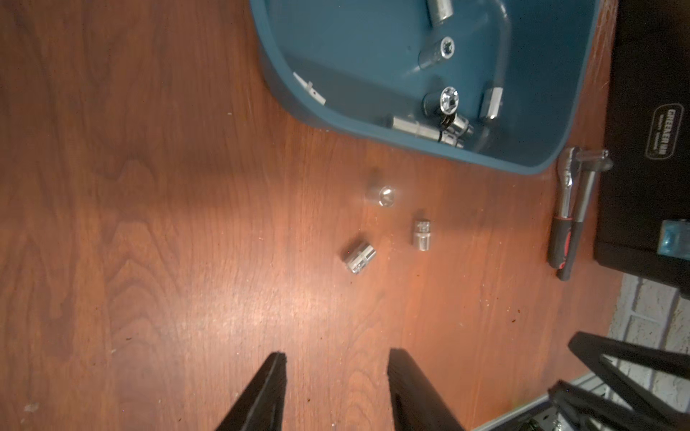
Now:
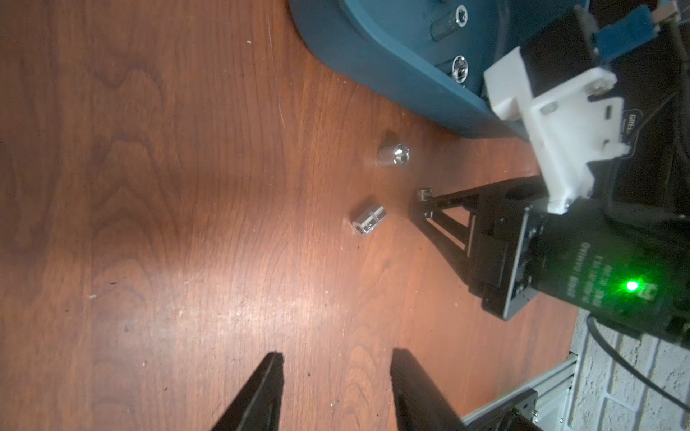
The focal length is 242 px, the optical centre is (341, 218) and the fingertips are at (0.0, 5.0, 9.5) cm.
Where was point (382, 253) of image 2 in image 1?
[376, 284]
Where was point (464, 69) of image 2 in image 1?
[455, 100]
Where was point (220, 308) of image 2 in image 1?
[222, 350]
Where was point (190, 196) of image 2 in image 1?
[187, 259]
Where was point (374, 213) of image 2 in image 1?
[363, 253]
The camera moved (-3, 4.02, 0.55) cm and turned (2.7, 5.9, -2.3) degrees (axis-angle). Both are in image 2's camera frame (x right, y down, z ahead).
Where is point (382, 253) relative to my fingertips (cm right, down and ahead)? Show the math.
In image 1: (376, 284)
Lens distortion: small
Without the rotation = (376, 284) rotated by (-2.7, -5.9, 2.3) degrees = (348, 297)
Disparity in y = 297 - 253 = 44 px
Pixels from centre = 297 - 218 = 79 px
Depth = (focal length × move down - pixels from centre × move ahead) / disparity = (242 × 4.02 - 79 × 0.55) / 44 = (972.84 - 43.45) / 44 = 929.39 / 44 = 21.1 cm
Right of the camera ≈ 3.6 cm
Down from the camera ≈ 2.8 cm
From the fingertips = (right, down, depth) - fingertips = (3.6, 2.8, 21.1) - (0.0, 5.0, 9.5) = (3.6, -2.2, 11.6) cm
Between the fingers? no
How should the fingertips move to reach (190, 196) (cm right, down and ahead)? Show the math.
In image 1: (187, 259)
Lens distortion: small
Without the rotation = (187, 259) rotated by (-2.7, -5.9, 2.3) degrees = (146, 267)
Disparity in y = 267 - 196 = 71 px
Pixels from centre = 267 - 218 = 49 px
Depth = (focal length × move down - pixels from centre × move ahead) / disparity = (242 × 4.02 - 49 × 0.55) / 71 = (972.84 - 26.95) / 71 = 945.89 / 71 = 13.3 cm
Right of the camera = (x - centre x) × depth / focal length = (190 - 341) × 13.3 / 242 = -8.3 cm
Down from the camera = (y - centre y) × depth / focal length = (196 - 218) × 13.3 / 242 = -1.2 cm
From the fingertips = (right, down, depth) - fingertips = (-8.3, -1.2, 13.3) - (0.0, 5.0, 9.5) = (-8.3, -6.2, 3.8) cm
Between the fingers? no
